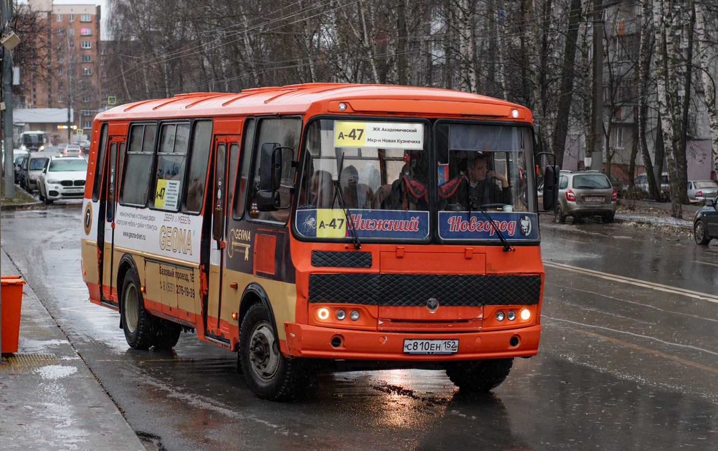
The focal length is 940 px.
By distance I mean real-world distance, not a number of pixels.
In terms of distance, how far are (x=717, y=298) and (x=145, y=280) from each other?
8.37 metres

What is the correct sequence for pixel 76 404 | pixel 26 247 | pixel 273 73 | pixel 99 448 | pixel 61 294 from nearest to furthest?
pixel 99 448
pixel 76 404
pixel 61 294
pixel 26 247
pixel 273 73

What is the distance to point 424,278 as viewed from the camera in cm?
696

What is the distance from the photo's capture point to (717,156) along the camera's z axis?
27984 millimetres

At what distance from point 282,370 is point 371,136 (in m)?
1.92

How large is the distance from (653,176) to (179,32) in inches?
1347

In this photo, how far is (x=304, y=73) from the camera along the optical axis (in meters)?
46.7

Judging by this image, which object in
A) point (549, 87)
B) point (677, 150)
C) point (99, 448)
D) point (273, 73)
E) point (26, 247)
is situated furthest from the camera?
point (273, 73)

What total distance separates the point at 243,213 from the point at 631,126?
180 feet

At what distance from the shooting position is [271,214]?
24.1ft

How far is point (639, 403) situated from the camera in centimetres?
752

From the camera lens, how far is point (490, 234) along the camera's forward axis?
23.5ft

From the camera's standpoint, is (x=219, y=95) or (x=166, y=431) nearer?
(x=166, y=431)

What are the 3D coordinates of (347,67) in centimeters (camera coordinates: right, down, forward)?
(-52, -746, 4419)

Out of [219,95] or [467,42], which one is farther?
[467,42]

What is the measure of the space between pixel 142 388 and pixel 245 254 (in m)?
1.45

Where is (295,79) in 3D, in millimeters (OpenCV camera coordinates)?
(-3304, -7577, 48469)

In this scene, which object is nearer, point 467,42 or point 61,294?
point 61,294

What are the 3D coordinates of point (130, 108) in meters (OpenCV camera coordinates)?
(-2.66, -1.36, 10.88)

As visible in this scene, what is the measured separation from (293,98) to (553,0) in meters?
36.4

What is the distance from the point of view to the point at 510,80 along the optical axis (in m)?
41.2

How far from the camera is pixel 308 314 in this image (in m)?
6.85

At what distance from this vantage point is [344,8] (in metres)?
40.6
